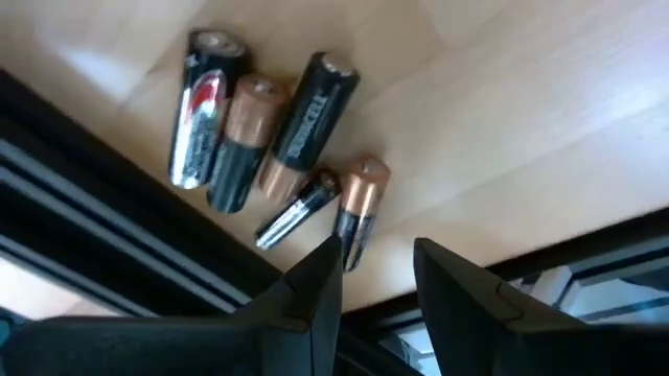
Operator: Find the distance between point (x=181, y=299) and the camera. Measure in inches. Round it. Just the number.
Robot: 7
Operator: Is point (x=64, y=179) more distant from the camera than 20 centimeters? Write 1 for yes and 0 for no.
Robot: 0
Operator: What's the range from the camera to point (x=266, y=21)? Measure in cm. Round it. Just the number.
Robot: 9
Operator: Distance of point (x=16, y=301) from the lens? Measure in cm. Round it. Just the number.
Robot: 21
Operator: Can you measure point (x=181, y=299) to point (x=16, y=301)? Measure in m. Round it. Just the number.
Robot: 0.13
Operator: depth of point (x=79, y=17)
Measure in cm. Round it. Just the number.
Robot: 10
